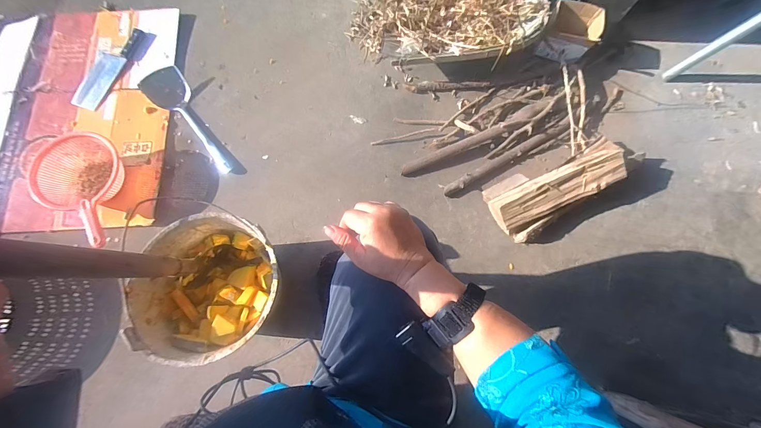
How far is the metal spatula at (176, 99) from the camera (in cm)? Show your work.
Edge pixels: (146, 75), (235, 166)
Real span ≈ 35.2 cm
Span in the image = √((235 - 146)² + (166 - 75)²) = 127 px
Focal length ≈ 320 px
Distance from the camera = focal length · real span / span in the image = 320 · 35.2 / 127 = 88.7 cm
